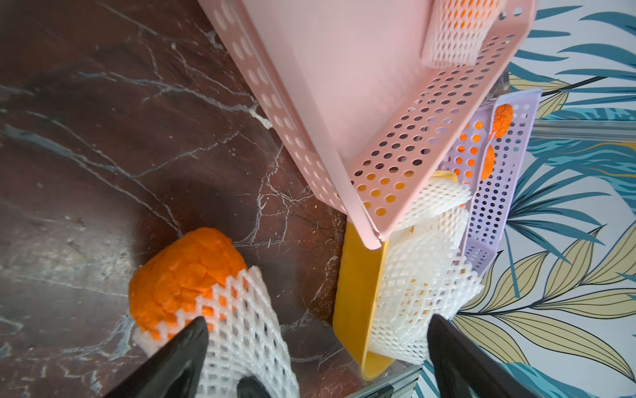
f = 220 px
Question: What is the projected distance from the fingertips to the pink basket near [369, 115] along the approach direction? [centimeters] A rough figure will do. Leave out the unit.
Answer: 19

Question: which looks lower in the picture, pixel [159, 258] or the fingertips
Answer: the fingertips

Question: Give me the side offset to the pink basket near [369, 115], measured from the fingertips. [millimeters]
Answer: 58 to the right

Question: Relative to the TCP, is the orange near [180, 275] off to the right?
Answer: no

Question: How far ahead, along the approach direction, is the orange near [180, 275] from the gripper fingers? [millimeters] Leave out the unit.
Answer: 26

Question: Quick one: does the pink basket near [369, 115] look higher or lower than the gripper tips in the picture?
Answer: higher

